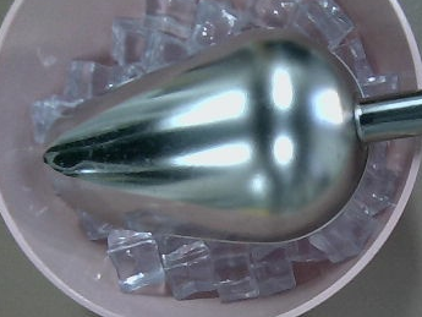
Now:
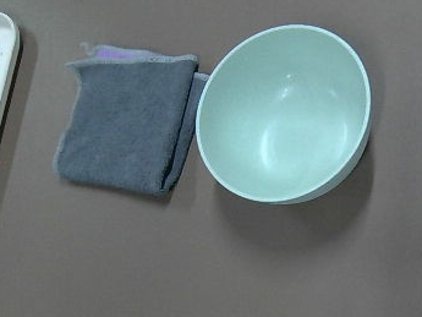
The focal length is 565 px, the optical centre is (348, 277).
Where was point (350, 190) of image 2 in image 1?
out of view
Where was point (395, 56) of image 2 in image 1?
out of view
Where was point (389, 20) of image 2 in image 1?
out of view
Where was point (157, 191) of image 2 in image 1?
out of view
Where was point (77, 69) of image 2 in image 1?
out of view
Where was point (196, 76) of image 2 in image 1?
out of view
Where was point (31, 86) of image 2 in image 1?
out of view
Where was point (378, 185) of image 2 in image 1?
out of view
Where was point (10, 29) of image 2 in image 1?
out of view
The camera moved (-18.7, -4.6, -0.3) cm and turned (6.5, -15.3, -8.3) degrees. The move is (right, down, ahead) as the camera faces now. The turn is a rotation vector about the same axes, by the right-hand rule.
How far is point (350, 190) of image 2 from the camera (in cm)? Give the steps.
Match in image 1: out of view, so can't triangulate
Estimated depth ~ 44.1 cm
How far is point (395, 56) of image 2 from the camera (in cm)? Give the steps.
Match in image 1: out of view, so can't triangulate
Estimated depth ~ 44.8 cm
